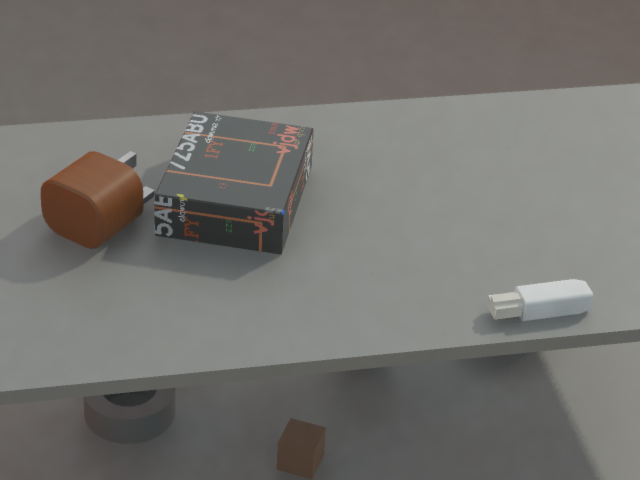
How much depth separates the charger at (94,198) from point (81,116)? Reply in plain English. Point (81,116) sits 253 cm further back.
How much depth separates the box at (234,182) from point (304,78)? Reply in plain English. Point (304,78) sits 268 cm further back.
How much depth separates point (241,233) from point (109,0)? Reply in plain English. Point (109,0) sits 293 cm further back.
